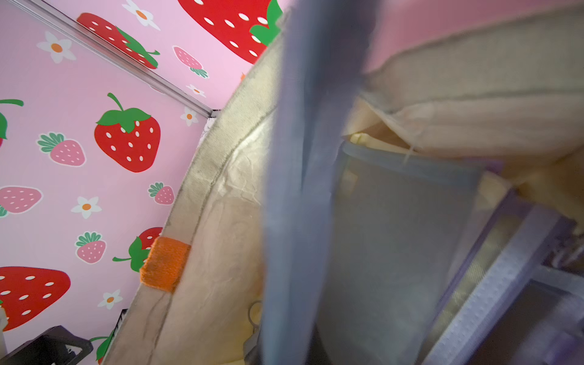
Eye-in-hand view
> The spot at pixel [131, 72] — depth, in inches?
It's about 23.8 inches away.
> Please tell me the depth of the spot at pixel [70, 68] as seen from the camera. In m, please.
Maybe 0.528 metres.
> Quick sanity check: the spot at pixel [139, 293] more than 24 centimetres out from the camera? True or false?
false
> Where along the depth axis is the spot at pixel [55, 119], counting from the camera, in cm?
52.5 centimetres, roughly.
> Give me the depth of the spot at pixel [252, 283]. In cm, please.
It's about 21.7 centimetres away.
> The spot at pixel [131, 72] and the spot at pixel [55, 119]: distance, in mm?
approx 218 millimetres
